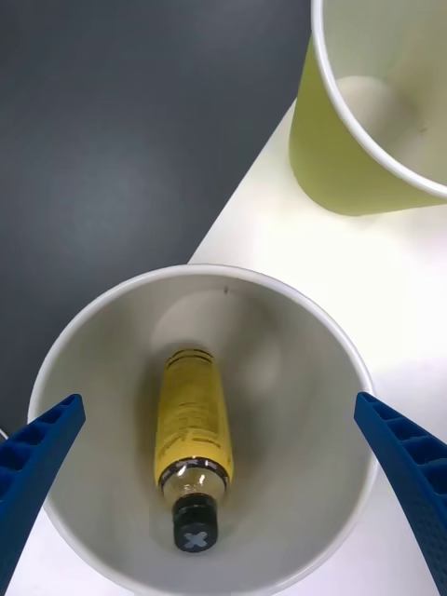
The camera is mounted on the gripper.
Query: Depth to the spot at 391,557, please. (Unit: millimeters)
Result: 460
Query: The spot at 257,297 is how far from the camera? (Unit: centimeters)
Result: 41.9
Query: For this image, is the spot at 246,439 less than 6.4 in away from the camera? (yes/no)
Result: no
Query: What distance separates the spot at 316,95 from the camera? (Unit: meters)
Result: 0.229
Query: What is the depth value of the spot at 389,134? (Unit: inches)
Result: 15.8
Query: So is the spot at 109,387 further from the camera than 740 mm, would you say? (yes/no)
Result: no
